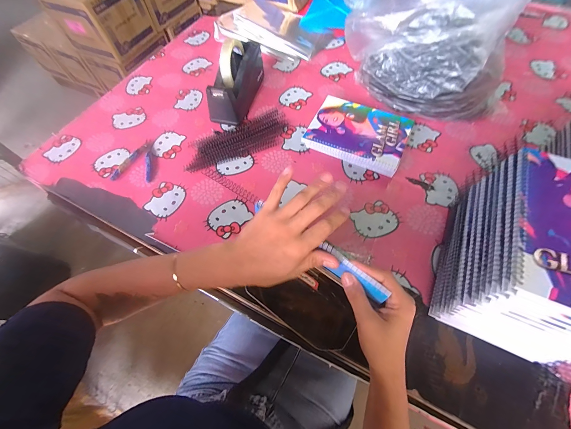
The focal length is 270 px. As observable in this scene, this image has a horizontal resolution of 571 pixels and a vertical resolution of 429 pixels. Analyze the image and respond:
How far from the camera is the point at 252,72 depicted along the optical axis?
64.8 centimetres

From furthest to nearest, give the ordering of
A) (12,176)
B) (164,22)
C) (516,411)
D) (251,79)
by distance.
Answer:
(164,22) → (12,176) → (251,79) → (516,411)

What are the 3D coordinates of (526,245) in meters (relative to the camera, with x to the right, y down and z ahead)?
(0.254, 0.032, 0.281)

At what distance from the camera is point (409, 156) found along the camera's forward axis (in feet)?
1.92

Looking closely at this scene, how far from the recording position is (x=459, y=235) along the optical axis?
41.4 cm

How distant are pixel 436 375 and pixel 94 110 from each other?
0.92 m

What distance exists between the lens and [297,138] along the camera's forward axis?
62.1cm

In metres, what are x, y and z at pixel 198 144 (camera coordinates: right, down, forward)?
(-0.201, -0.162, 0.621)

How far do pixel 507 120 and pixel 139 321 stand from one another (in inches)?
61.84

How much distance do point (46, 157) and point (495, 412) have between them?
966 millimetres

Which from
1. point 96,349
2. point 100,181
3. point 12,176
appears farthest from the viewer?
point 12,176

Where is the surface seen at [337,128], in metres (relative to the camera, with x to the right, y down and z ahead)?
(0.112, -0.185, 0.576)

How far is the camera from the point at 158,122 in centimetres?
67.2

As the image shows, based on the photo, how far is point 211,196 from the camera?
55.2 cm

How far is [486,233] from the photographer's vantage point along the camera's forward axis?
1.115 ft

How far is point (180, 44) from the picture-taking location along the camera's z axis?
2.770ft

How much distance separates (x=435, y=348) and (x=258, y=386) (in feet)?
0.98

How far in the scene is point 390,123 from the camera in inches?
22.65

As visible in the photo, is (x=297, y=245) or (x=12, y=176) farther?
(x=12, y=176)

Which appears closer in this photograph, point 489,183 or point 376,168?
point 489,183

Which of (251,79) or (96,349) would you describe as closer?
(251,79)

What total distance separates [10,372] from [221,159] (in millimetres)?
458

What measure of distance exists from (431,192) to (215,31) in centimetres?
76.1
